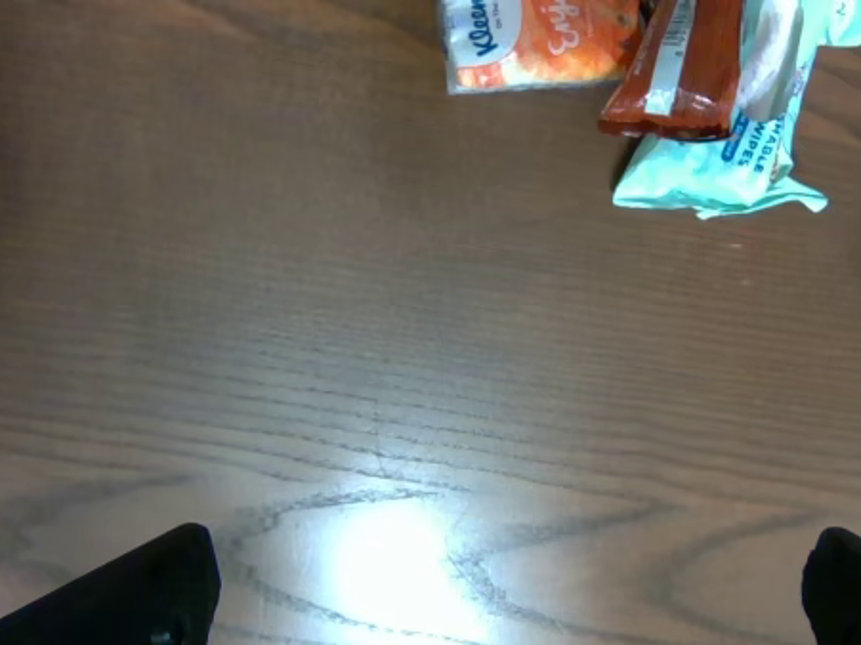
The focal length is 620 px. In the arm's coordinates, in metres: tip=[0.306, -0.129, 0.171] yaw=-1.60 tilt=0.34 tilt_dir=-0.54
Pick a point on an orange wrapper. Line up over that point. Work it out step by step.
Orange wrapper: at (525, 44)
Going straight down, the gripper lands at: (434, 353)
Gap right in the image: about 0.032 m
Gap up in the image: about 0.118 m
Image right, in the arm's axes = (cos(yaw), sin(yaw)) = (cos(-1.60), sin(-1.60)) = (-0.029, -1.000)
Image up, in the arm's axes = (-sin(yaw), cos(yaw)) = (1.000, -0.029)
Move = gap right * image right + gap up * image up = 0.032 * (-0.029, -1.000) + 0.118 * (1.000, -0.029) = (0.117, -0.035) m
Target = tip + move = (0.306, -0.129) + (0.117, -0.035) = (0.423, -0.164) m
Length of the move = sqrt(0.117^2 + (-0.035)^2) = 0.122 m
Lined up before moving (within 0.02 m)? 0.122 >= 0.02, so no
